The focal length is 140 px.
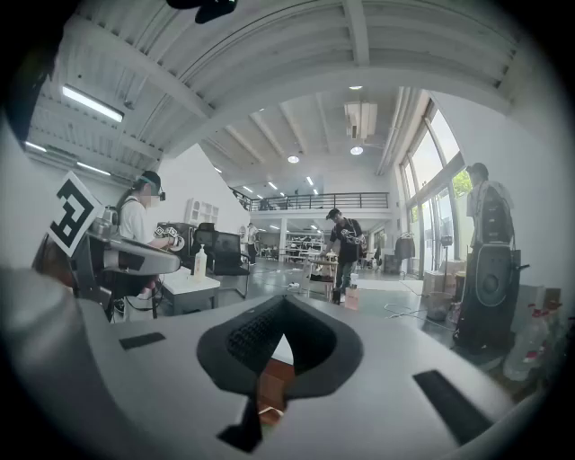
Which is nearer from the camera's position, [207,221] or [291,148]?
[207,221]

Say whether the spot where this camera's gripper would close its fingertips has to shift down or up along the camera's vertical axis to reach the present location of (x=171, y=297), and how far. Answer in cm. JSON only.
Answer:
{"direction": "down", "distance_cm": 41.0}

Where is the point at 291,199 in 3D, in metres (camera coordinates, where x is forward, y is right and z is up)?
(6.933, 0.243, 1.538)

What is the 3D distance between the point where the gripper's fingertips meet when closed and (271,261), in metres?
6.201

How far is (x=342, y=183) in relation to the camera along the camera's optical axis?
598.3 centimetres

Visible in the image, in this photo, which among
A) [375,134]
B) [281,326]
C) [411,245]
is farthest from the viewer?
[375,134]

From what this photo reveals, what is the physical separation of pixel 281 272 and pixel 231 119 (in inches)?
148.01

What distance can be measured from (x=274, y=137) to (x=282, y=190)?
8.702 ft

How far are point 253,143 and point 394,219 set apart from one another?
23.930ft

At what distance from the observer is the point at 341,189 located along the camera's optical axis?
599.3cm

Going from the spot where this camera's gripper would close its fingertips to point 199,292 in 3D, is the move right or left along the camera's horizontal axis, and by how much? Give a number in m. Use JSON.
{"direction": "left", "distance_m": 0.654}

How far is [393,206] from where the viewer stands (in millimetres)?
4701

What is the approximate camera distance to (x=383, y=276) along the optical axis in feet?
12.516

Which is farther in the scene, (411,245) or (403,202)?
(403,202)

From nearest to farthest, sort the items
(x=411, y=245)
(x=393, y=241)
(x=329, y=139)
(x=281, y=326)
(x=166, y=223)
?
(x=281, y=326)
(x=166, y=223)
(x=411, y=245)
(x=393, y=241)
(x=329, y=139)

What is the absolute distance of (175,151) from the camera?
1.926 metres

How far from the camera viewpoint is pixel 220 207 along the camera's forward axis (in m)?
4.335

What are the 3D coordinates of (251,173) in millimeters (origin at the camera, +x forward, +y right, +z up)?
(7619, -2116, 3257)

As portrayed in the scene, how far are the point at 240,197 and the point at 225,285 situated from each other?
6.070 metres

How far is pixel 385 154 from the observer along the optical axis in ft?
13.457

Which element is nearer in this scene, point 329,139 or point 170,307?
point 170,307

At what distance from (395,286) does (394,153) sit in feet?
15.084

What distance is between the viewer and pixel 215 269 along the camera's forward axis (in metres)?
1.630

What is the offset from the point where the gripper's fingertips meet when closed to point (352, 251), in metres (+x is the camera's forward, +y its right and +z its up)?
(2.036, 1.111, -0.323)

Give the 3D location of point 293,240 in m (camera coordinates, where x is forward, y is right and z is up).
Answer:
(6.561, 0.315, -0.563)

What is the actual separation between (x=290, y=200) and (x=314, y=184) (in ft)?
4.733

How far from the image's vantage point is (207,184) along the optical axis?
3807mm
